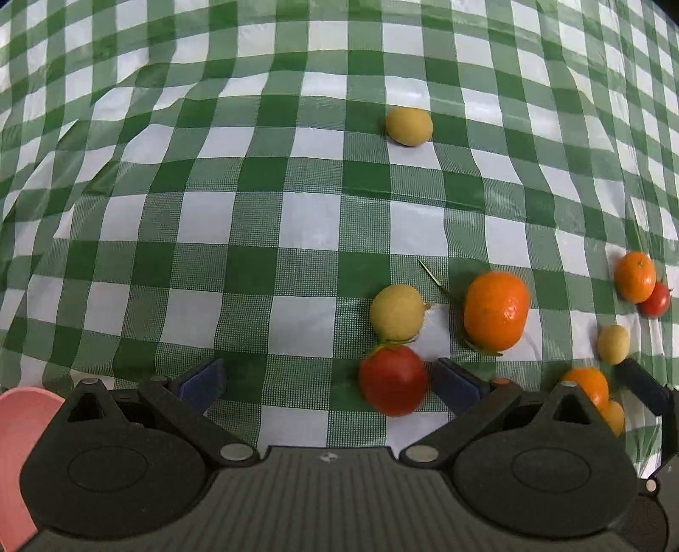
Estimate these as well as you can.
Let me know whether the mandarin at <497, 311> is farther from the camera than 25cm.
Nope
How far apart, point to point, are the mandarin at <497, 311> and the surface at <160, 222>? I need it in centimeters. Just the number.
18.3
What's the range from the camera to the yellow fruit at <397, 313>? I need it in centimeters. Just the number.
13.2
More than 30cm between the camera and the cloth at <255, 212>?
Nope
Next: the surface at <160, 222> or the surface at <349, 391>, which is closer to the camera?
surface at <349, 391>
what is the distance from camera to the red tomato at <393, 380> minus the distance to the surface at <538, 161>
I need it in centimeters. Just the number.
-5.5
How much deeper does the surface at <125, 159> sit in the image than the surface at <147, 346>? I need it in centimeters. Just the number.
3.0
